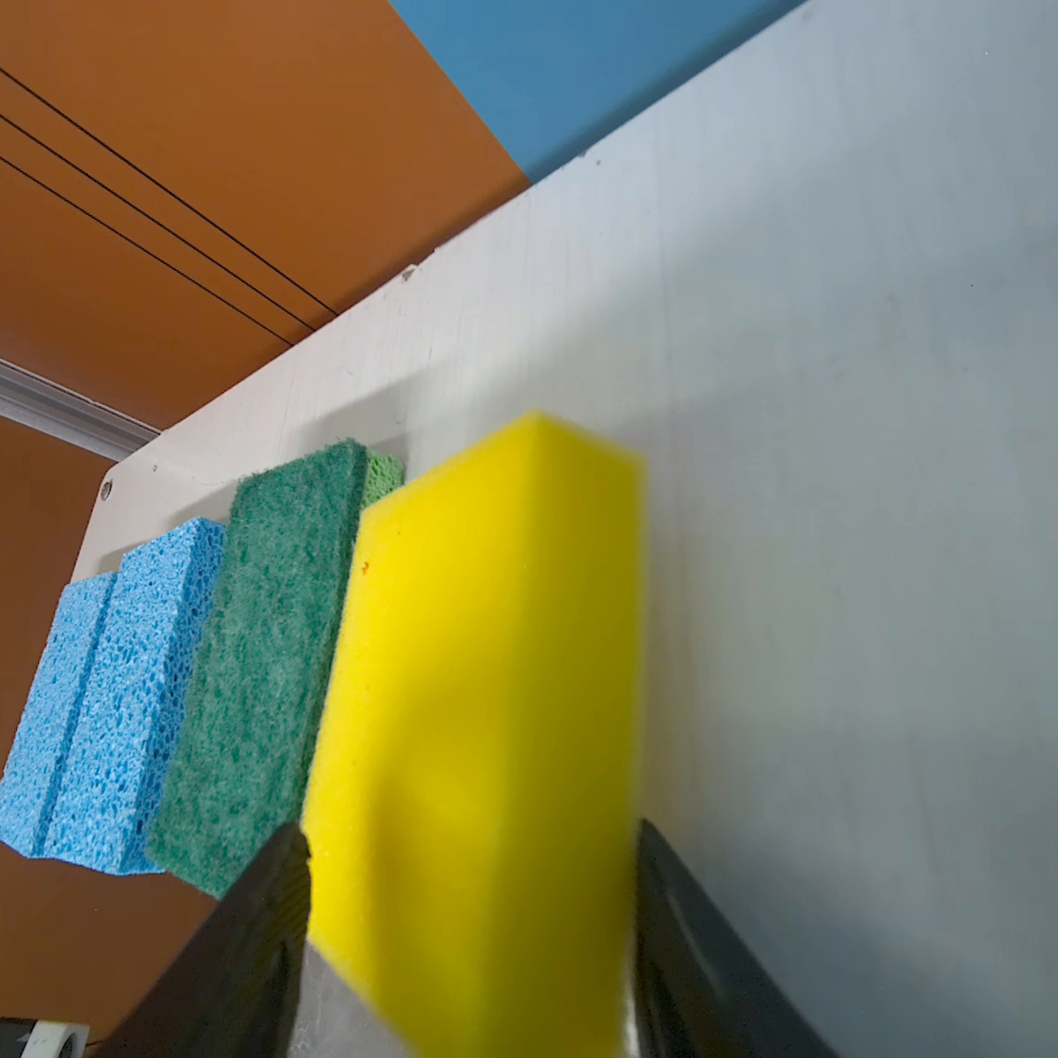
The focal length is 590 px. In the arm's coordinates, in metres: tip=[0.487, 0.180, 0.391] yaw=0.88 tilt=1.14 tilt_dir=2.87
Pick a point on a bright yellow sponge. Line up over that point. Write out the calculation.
Bright yellow sponge: at (473, 809)
Spot straight below the gripper: (454, 852)
Offset right in the image ≈ 0.008 m
Offset up in the image ≈ 0.006 m
Image right, in the arm's axes = (cos(yaw), sin(yaw)) = (cos(0.88), sin(0.88)) = (0.637, 0.771)
Image up, in the arm's axes = (-sin(yaw), cos(yaw)) = (-0.771, 0.637)
Move = offset right × image right + offset up × image up = 0.008 × (0.637, 0.771) + 0.006 × (-0.771, 0.637) = (0.000, 0.010) m
New position = tip + move = (0.487, 0.180) + (0.000, 0.010) = (0.487, 0.190) m
Distance to move = √(0.000² + 0.010²) = 0.010 m
Lined up to begin with (within 0.02 m)? 0.010 < 0.02, so yes
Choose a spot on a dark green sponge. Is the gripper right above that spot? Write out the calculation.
Dark green sponge: at (237, 777)
Spot straight below the gripper: (454, 852)
Offset right in the image ≈ -0.087 m
Offset up in the image ≈ 0.019 m
Image right, in the arm's axes = (cos(yaw), sin(yaw)) = (cos(0.88), sin(0.88)) = (0.637, 0.771)
Image up, in the arm's axes = (-sin(yaw), cos(yaw)) = (-0.771, 0.637)
Move = offset right × image right + offset up × image up = -0.087 × (0.637, 0.771) + 0.019 × (-0.771, 0.637) = (-0.070, -0.055) m
New position = tip + move = (0.487, 0.180) + (-0.070, -0.055) = (0.417, 0.125) m
Distance to move = √((-0.070)² + (-0.055)²) = 0.089 m
Lined up (within 0.02 m)? 0.089 ≥ 0.02, so no
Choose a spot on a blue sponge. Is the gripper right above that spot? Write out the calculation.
Blue sponge: at (167, 578)
Spot straight below the gripper: (454, 852)
Offset right in the image ≈ -0.168 m
Offset up in the image ≈ 0.096 m
Image right, in the arm's axes = (cos(yaw), sin(yaw)) = (cos(0.88), sin(0.88)) = (0.637, 0.771)
Image up, in the arm's axes = (-sin(yaw), cos(yaw)) = (-0.771, 0.637)
Move = offset right × image right + offset up × image up = -0.168 × (0.637, 0.771) + 0.096 × (-0.771, 0.637) = (-0.181, -0.068) m
New position = tip + move = (0.487, 0.180) + (-0.181, -0.068) = (0.306, 0.112) m
Distance to move = √((-0.181)² + (-0.068)²) = 0.193 m
Lined up (within 0.02 m)? 0.193 ≥ 0.02, so no
